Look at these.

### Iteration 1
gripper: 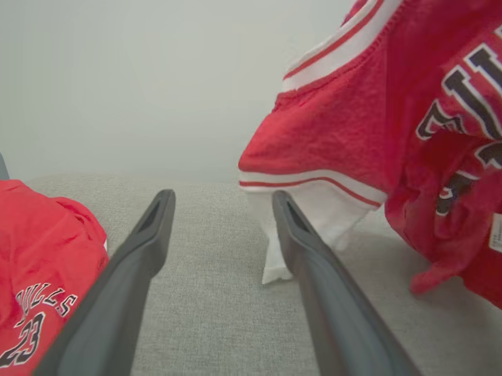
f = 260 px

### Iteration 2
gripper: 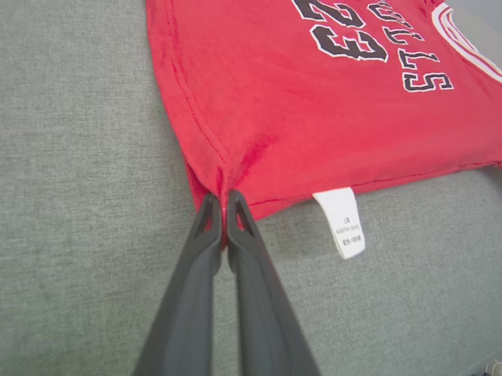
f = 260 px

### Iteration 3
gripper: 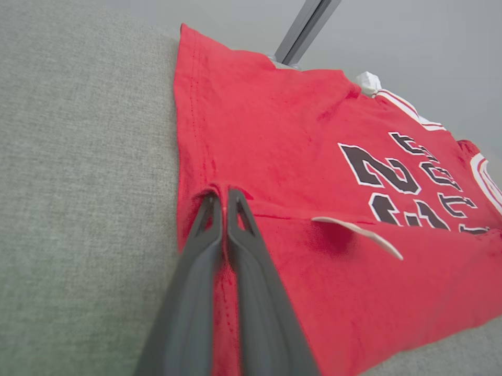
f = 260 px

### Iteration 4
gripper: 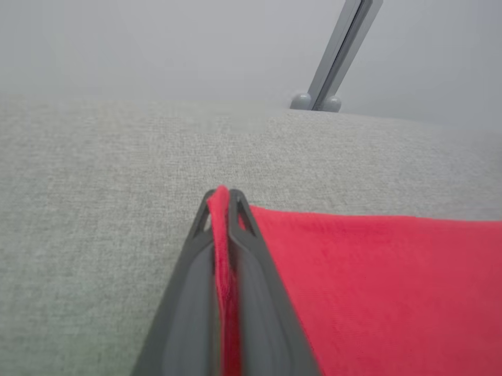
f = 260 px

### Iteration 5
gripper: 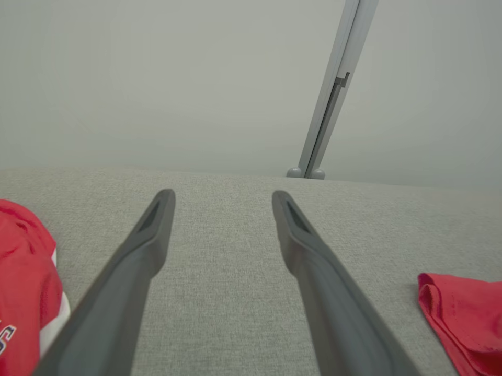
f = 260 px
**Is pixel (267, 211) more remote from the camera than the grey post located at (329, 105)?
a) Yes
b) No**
b

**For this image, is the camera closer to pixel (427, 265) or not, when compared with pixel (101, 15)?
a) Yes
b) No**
a

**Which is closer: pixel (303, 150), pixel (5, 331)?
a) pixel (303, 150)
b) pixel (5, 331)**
b

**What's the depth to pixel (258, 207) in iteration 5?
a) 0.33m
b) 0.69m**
a

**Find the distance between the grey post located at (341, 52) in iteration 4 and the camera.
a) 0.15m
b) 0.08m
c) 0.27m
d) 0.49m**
d

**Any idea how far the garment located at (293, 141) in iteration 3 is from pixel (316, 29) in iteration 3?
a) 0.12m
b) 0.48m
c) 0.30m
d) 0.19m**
b

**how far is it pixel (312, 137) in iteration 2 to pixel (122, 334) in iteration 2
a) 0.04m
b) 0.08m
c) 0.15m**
c

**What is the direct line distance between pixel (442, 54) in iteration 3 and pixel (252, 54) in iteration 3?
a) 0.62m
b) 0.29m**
a

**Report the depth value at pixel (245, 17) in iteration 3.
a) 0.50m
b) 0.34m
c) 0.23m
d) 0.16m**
a

